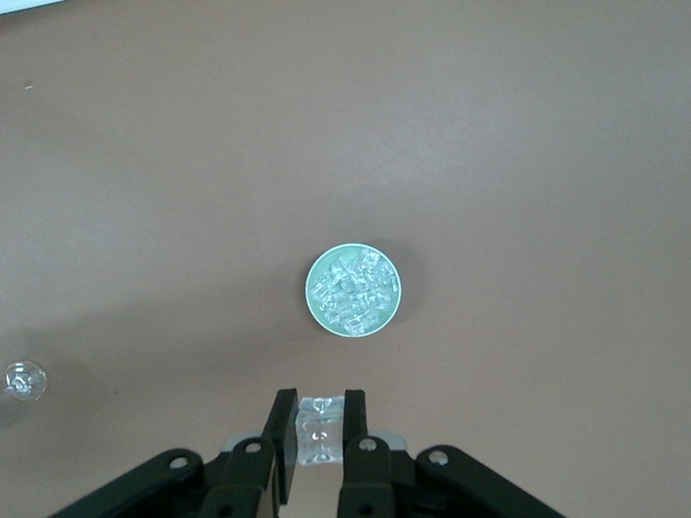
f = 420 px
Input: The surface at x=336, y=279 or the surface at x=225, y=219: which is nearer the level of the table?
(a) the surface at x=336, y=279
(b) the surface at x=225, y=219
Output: b
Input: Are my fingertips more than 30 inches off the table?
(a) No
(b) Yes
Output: a
